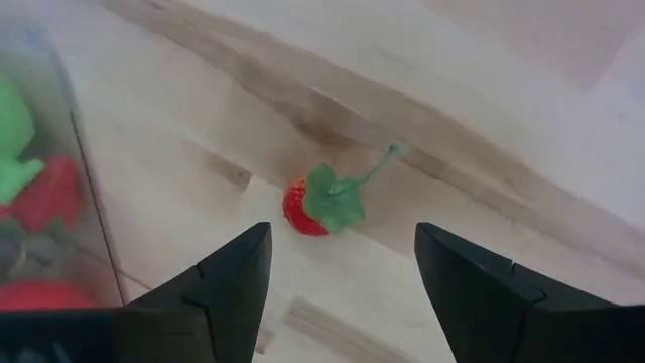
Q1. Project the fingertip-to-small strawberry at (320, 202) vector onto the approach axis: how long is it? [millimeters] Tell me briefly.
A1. About 28 mm.

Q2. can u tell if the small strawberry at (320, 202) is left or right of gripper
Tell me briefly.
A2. Going by the photo, left.

